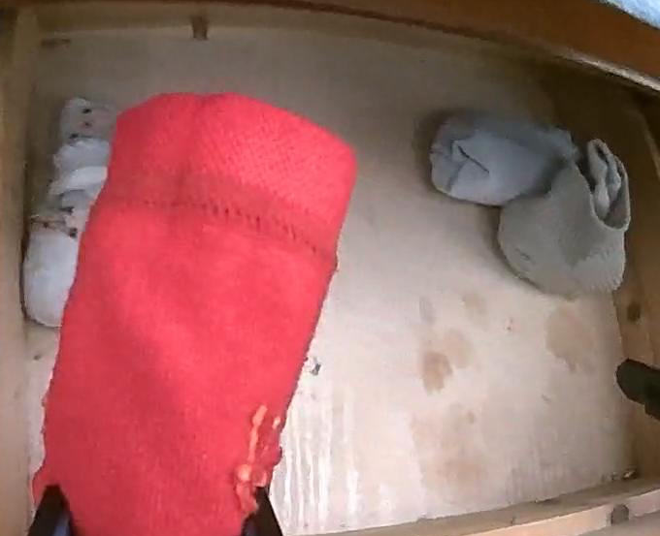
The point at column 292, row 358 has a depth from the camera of 0.121 m.
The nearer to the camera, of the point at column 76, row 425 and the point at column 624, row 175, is the point at column 76, row 425.
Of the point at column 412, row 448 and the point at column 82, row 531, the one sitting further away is the point at column 412, row 448.
